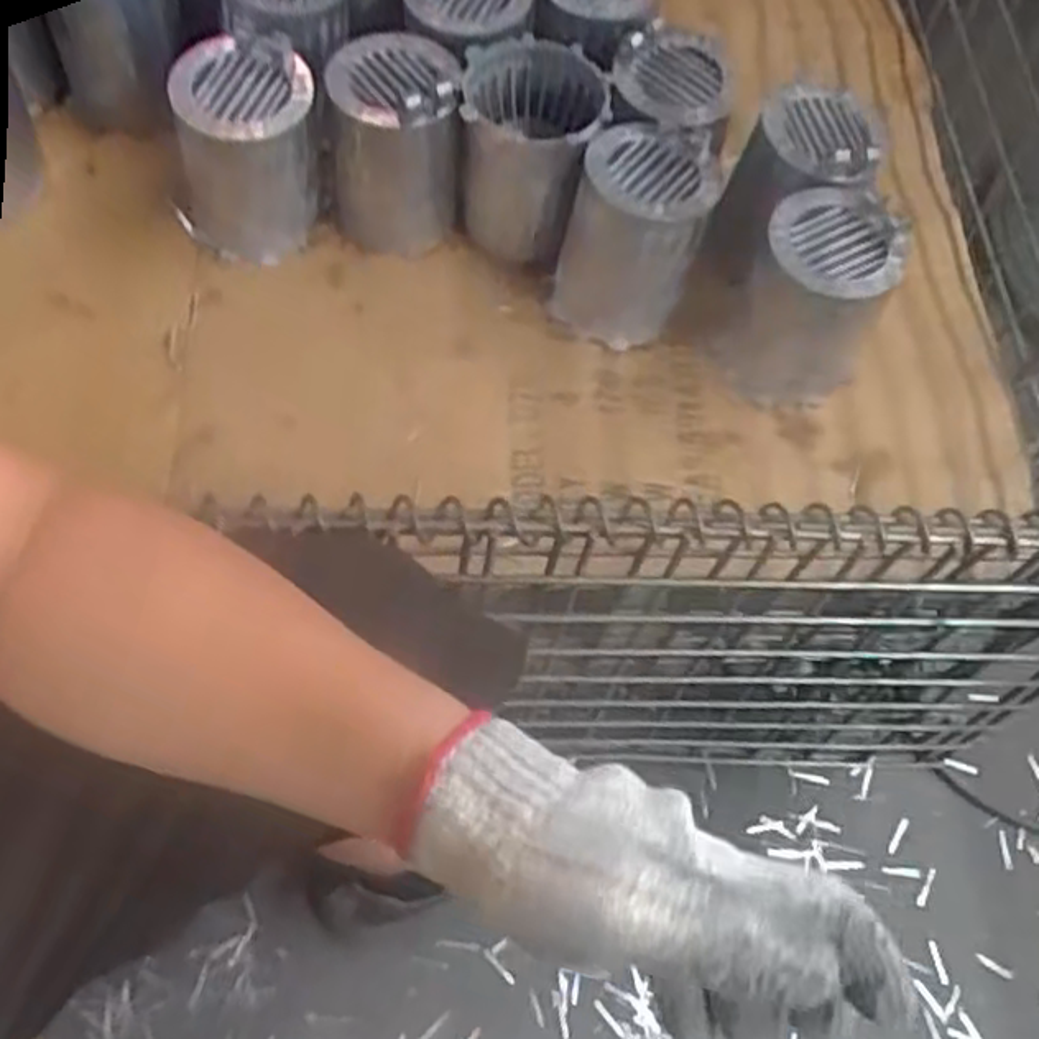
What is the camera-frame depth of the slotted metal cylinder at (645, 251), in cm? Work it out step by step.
Opposite edges: (672, 130), (588, 339)
Real span across the line of sight: about 15.2 cm
Span in pixels = sqrt((672 - 588)^2 + (339 - 130)^2) = 225 px
Focal length: about 1070 px
Distance from the camera = focal length * real span / span in pixels = 1070 * 15.2 / 225 = 72.3 cm
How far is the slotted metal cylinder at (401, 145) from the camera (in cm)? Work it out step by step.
Opposite edges: (394, 32), (386, 252)
Real span across the line of sight: about 14.6 cm
Span in pixels = sqrt((394 - 386)^2 + (252 - 32)^2) = 220 px
Distance from the camera = focal length * real span / span in pixels = 1070 * 14.6 / 220 = 71.0 cm
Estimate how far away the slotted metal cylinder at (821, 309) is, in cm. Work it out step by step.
Opposite edges: (861, 190), (762, 404)
Real span across the line of sight: about 15.8 cm
Span in pixels = sqrt((861 - 762)^2 + (404 - 190)^2) = 236 px
Distance from the camera = focal length * real span / span in pixels = 1070 * 15.8 / 236 = 71.6 cm
